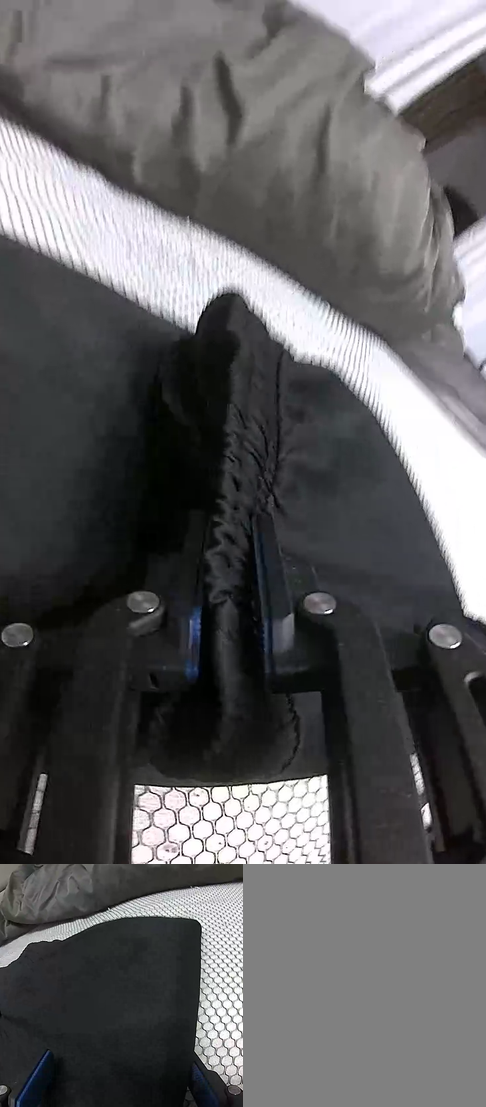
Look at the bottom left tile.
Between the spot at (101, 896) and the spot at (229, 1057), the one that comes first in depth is the spot at (229, 1057).
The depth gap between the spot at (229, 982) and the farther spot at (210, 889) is 17 cm.
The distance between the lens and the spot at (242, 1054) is 12 cm.
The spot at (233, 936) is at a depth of 22 cm.
